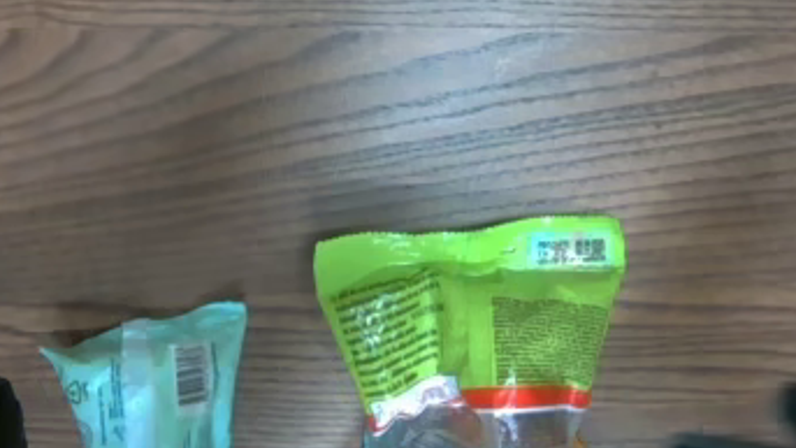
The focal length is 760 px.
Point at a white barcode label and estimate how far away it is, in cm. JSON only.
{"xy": [191, 353], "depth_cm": 31.9}
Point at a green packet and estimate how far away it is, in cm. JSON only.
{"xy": [145, 374], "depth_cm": 30.9}
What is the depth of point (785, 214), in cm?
36.3
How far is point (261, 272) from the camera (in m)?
0.342
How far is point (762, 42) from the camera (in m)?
0.358
